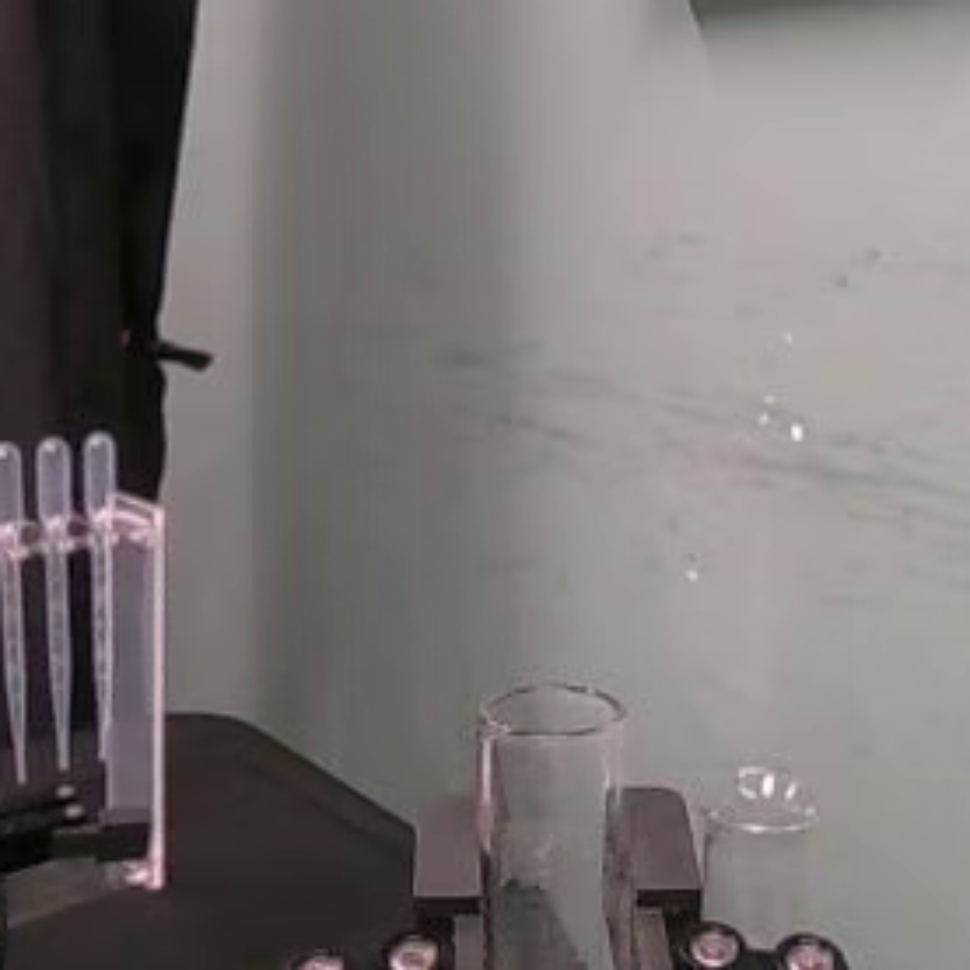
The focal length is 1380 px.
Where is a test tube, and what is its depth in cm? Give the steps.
Position in the image: (555, 751)
Endpoints: (486, 902), (633, 898)
Span in the image = √((633 − 486)² + (902 − 898)²) = 147 px
Physical span ≈ 1.7 cm
Distance from the camera = focal length × physical span ÷ span in the image = 1380 × 1.7 ÷ 147 = 16.0 cm
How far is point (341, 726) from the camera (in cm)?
135.1
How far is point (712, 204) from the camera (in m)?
0.924
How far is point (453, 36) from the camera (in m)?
1.133
